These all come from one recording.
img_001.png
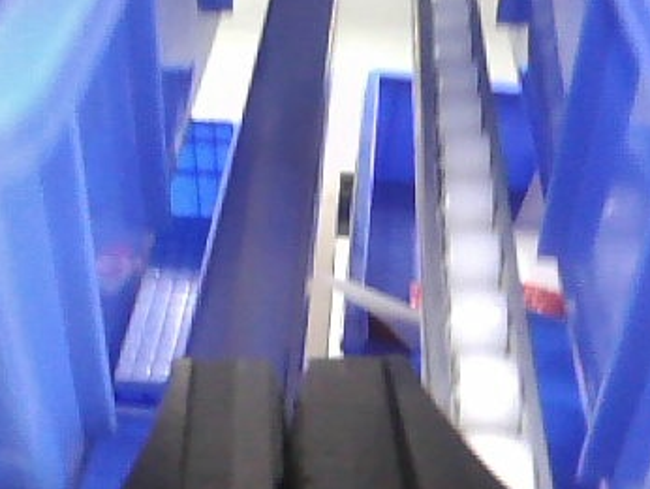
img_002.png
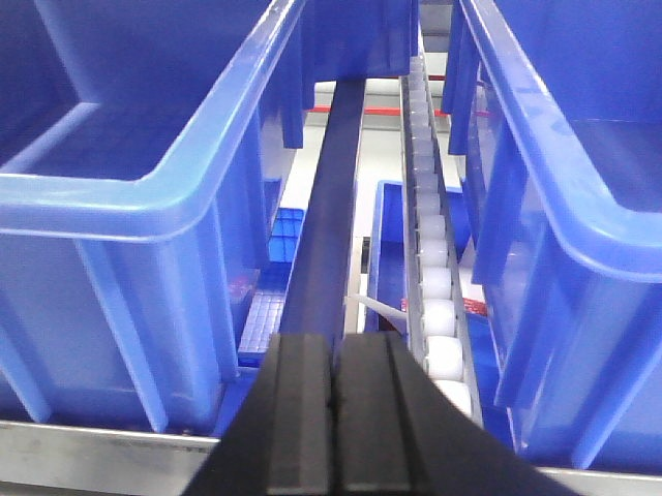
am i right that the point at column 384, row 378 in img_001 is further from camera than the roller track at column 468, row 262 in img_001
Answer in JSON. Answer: {"value": false}
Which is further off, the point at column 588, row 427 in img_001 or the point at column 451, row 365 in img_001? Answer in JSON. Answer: {"value": "point at column 451, row 365 in img_001"}
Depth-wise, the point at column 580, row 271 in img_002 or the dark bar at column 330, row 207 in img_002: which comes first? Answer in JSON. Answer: {"value": "point at column 580, row 271 in img_002"}
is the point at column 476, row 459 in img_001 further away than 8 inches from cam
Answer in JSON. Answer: {"value": false}
